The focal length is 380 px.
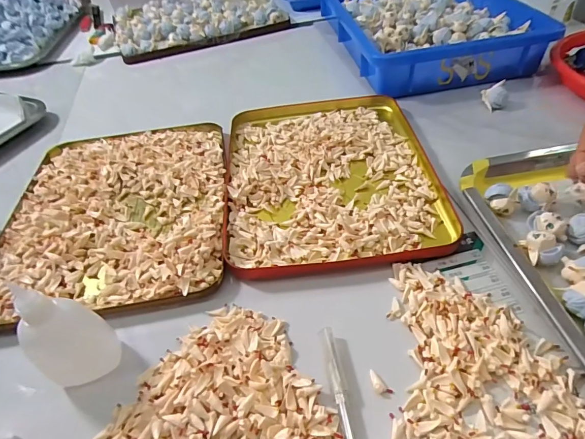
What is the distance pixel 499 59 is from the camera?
46.5cm

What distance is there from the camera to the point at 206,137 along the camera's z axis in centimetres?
44.4

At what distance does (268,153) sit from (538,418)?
1.054 ft

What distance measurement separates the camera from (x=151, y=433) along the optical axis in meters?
0.226

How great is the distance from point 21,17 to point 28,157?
382 mm

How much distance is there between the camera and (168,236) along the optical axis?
1.093ft

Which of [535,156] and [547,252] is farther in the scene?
[535,156]

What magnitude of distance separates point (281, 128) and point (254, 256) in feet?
0.625

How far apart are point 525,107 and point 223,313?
41.4 cm

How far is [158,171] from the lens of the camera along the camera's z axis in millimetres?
408

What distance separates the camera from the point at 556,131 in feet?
1.308

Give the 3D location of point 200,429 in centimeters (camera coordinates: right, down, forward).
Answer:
(-5.3, 12.3, 22.7)

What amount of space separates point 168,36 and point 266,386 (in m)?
0.609

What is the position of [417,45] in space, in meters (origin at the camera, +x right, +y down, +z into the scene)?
(0.176, -0.245, 0.531)

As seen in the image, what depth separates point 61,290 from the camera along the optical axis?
0.314m

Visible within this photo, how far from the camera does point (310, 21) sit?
0.705 metres

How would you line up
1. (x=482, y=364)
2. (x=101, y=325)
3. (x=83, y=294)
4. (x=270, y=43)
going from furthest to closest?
(x=270, y=43) → (x=83, y=294) → (x=101, y=325) → (x=482, y=364)

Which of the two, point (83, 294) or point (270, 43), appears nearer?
point (83, 294)

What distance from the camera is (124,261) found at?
1.076 ft

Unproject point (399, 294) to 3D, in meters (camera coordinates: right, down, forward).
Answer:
(0.082, 0.057, 0.287)

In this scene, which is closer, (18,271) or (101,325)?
(101,325)

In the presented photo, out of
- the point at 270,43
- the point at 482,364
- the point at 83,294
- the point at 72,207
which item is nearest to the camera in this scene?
the point at 482,364

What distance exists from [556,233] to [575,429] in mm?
140
